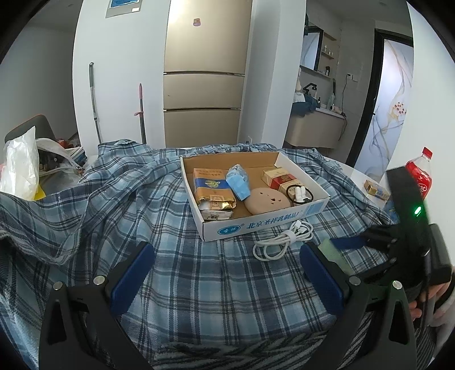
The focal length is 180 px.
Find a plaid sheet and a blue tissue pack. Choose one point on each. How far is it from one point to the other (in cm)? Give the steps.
Plaid sheet: pixel (170, 199), depth ≈ 29.3 cm
Blue tissue pack: pixel (237, 182), depth ≈ 27.4 cm
Difference in the image plane ≈ 11.8 cm
Depth difference = 29.3 - 27.4 = 1.9 cm
Distance = sqrt(difference in the image plane^2 + depth difference^2) = sqrt(11.8^2 + 1.9^2) = 12.0 cm
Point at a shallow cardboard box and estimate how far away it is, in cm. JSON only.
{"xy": [256, 224], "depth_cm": 24.2}
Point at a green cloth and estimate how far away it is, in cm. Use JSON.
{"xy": [335, 256], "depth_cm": 19.5}
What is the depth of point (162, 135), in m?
1.538
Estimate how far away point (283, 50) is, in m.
0.960
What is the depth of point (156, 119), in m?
1.423
